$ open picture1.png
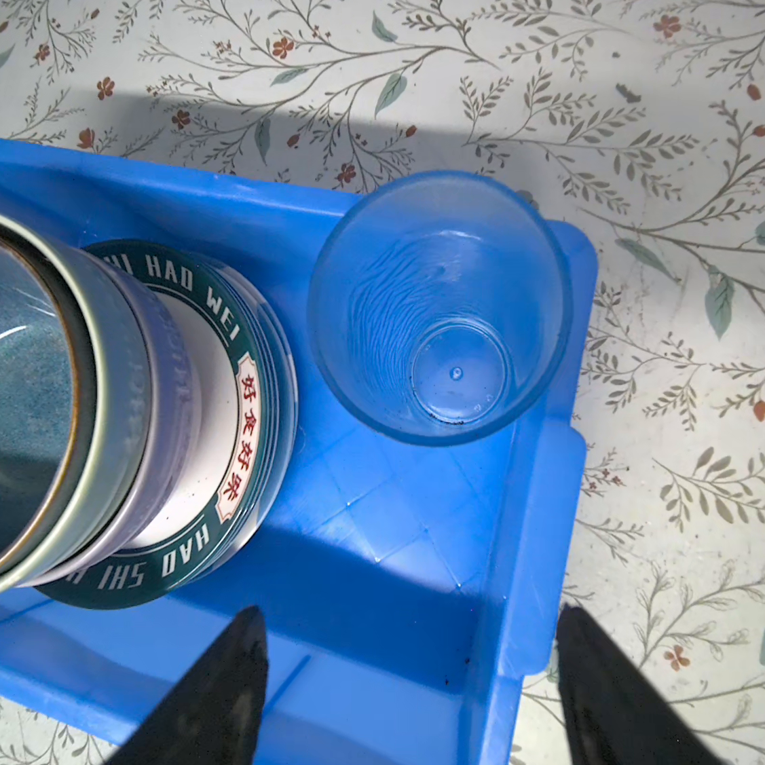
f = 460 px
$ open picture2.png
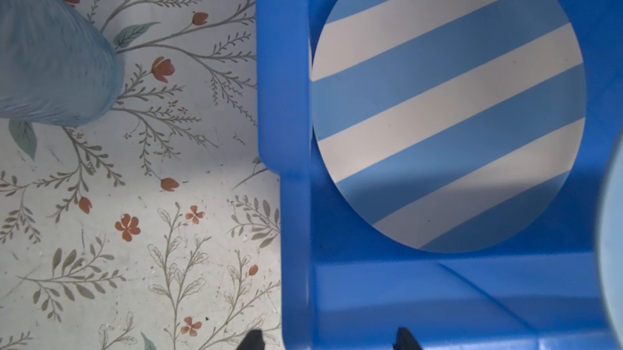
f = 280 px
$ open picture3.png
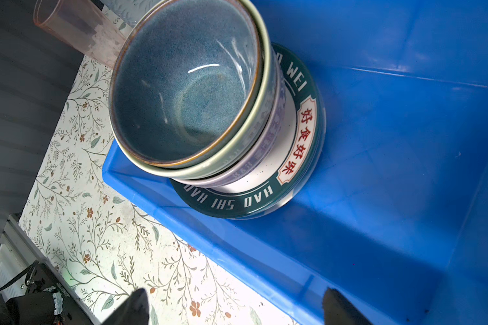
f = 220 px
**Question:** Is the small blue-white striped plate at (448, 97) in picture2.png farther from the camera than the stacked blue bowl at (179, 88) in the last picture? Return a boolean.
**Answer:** False

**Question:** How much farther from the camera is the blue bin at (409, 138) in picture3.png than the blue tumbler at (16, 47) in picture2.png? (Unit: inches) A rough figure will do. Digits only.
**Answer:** 4

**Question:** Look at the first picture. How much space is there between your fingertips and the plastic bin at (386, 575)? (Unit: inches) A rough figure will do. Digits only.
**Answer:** 8

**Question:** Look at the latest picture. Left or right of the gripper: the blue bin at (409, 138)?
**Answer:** right

